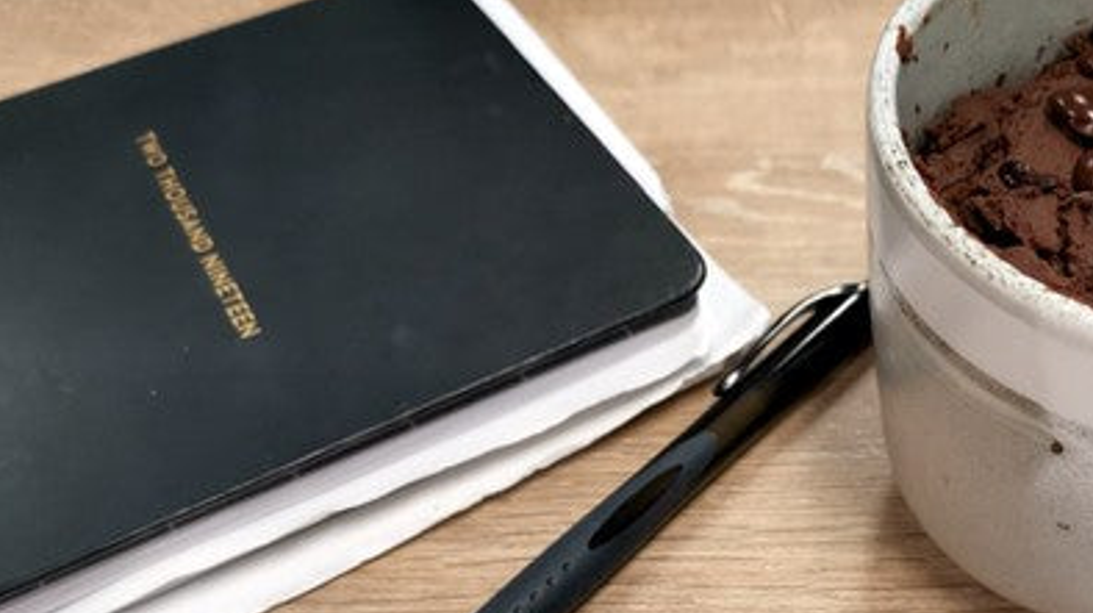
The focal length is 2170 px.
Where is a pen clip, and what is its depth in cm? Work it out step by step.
Pixel: (778, 339)
Edge pixels: (714, 392), (858, 284)
Apparent size = √((858 - 714)² + (392 - 284)²) = 180 px
Physical size ≈ 2.8 cm
Distance from the camera = focal length · physical size / apparent size = 2170 · 2.8 / 180 = 33.8 cm
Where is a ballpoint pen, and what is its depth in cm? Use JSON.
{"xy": [647, 495], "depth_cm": 31.4}
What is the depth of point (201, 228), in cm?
32.8
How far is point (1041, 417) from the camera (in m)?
0.264
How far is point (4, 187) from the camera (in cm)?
33.2
